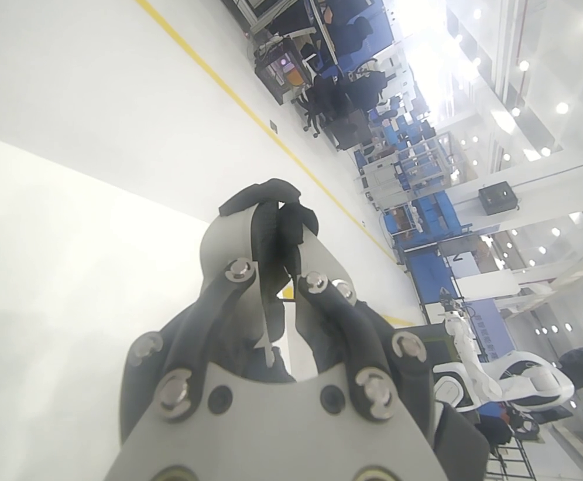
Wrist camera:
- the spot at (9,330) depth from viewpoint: 0.217 meters
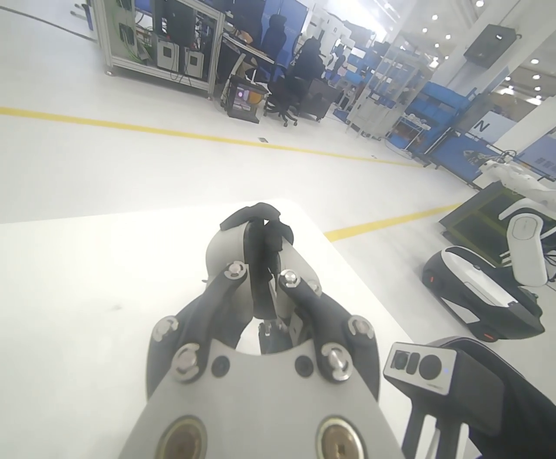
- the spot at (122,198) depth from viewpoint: 1.197 meters
